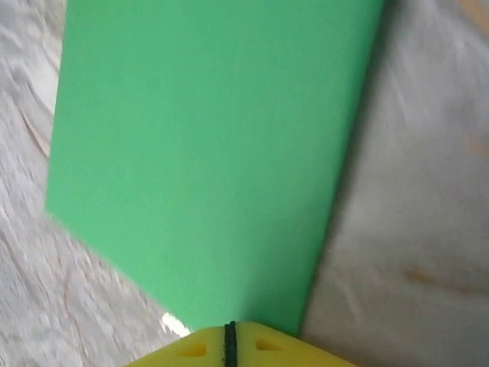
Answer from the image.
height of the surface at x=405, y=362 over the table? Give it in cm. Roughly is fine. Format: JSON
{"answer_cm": 0}

